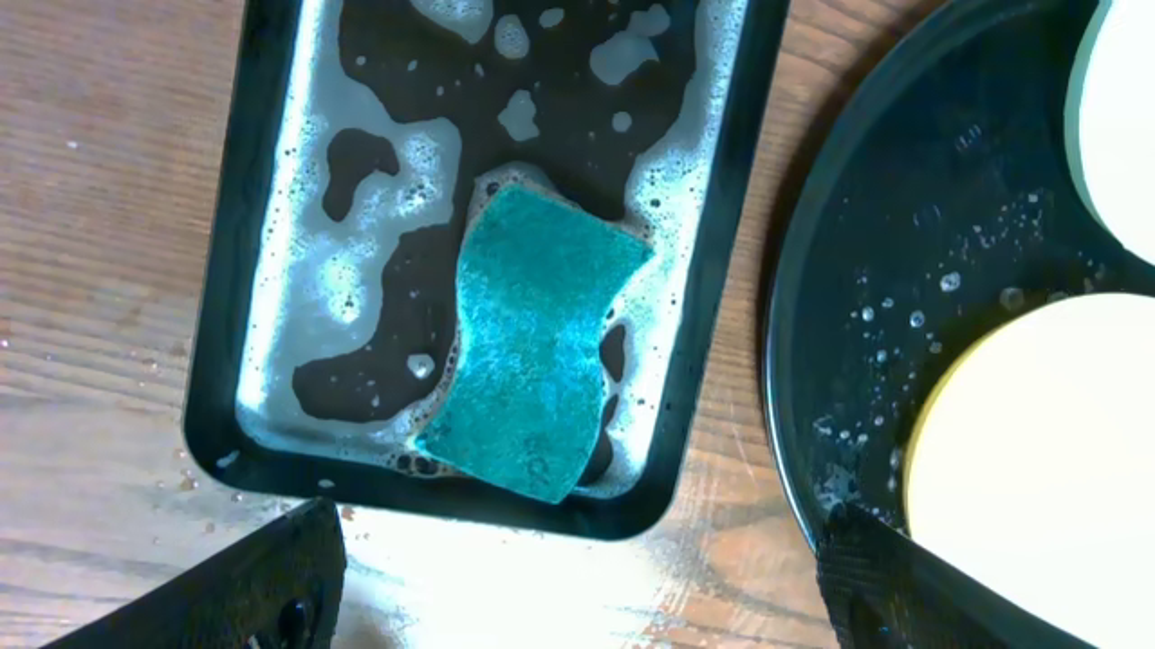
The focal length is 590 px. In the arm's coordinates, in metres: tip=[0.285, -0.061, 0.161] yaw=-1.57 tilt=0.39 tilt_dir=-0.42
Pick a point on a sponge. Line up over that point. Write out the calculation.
Sponge: at (538, 343)
Where the gripper would land: (521, 373)
Gap right in the picture ≈ 0.007 m
Gap up in the picture ≈ 0.012 m
Picture right, in the arm's axes = (cos(yaw), sin(yaw)) = (cos(-1.57), sin(-1.57)) = (0.001, -1.000)
Picture up, in the arm's axes = (-sin(yaw), cos(yaw)) = (1.000, 0.001)
Move = gap right * picture right + gap up * picture up = 0.007 * (0.001, -1.000) + 0.012 * (1.000, 0.001) = (0.012, -0.007) m
New position = tip + move = (0.285, -0.061) + (0.012, -0.007) = (0.297, -0.068) m
Distance to move = sqrt(0.012^2 + (-0.007)^2) = 0.014 m
Lined up before the move (within 0.02 m)? 0.014 < 0.02, so yes
